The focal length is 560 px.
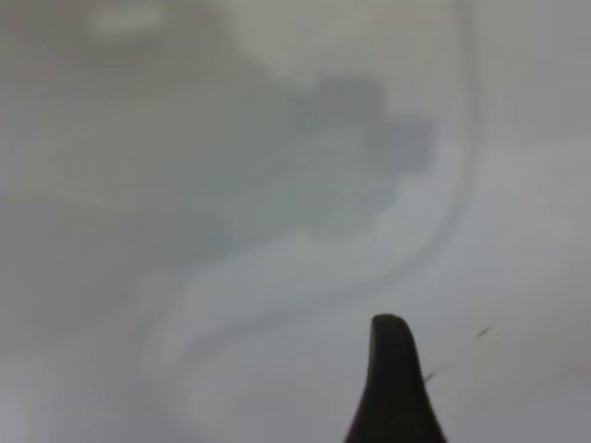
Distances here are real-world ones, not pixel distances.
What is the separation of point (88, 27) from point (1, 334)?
0.331 feet

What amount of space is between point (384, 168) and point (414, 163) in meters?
0.01

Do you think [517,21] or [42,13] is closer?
[42,13]

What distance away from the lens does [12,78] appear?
148mm

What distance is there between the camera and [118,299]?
18.9cm

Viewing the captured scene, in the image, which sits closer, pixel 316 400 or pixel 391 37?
pixel 391 37

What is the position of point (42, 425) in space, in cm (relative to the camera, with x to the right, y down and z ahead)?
(-9.2, 7.1, 20.3)

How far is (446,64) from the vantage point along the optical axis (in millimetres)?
185

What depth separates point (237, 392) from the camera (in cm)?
22.4

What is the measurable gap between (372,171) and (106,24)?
9.4 cm

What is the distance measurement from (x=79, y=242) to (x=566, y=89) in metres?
0.17

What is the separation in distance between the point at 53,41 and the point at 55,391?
4.68 inches

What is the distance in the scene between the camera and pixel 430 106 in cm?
19.0

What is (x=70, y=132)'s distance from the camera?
0.16 metres

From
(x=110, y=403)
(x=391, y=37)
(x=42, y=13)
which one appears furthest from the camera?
(x=110, y=403)

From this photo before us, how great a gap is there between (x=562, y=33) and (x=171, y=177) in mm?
139

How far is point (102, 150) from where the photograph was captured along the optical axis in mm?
164

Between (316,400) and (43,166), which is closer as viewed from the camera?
(43,166)

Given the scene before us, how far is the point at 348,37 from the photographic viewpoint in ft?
0.56

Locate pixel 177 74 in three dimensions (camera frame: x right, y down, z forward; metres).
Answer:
(-0.035, -0.044, 0.160)

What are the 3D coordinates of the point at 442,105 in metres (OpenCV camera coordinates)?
(0.048, -0.041, 0.192)

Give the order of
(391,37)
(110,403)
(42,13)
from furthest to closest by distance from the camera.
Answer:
(110,403)
(391,37)
(42,13)

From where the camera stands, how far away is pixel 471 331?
24.8cm
